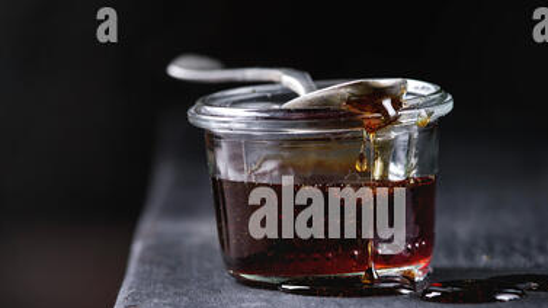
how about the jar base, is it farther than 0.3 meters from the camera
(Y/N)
Y
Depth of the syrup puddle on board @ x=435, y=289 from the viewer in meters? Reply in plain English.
The distance from the camera to the syrup puddle on board @ x=435, y=289 is 0.548 meters.
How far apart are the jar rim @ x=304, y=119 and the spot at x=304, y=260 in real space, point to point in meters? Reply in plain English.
As the crow flies, the jar rim @ x=304, y=119 to the spot at x=304, y=260 is 0.048 meters.
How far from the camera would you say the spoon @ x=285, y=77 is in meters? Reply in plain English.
The distance from the camera to the spoon @ x=285, y=77 is 0.593 meters.
